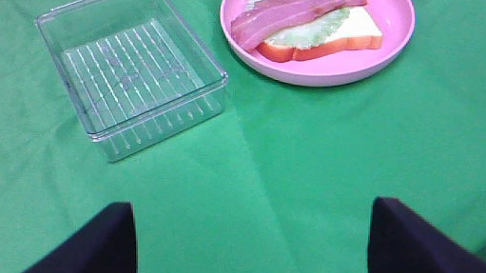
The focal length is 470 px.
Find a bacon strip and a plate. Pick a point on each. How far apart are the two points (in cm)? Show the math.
Bacon strip: pixel (272, 15), depth: about 51.1 cm
Plate: pixel (390, 7), depth: about 53.6 cm
Difference in the image plane: about 13.6 cm
Depth difference = 53.6 - 51.1 = 2.5 cm
Distance = sqrt(difference in the image plane^2 + depth difference^2) = sqrt(13.6^2 + 2.5^2) = 13.8 cm
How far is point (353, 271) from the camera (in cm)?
35.8
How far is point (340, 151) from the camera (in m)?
0.428
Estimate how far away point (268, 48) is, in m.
0.495
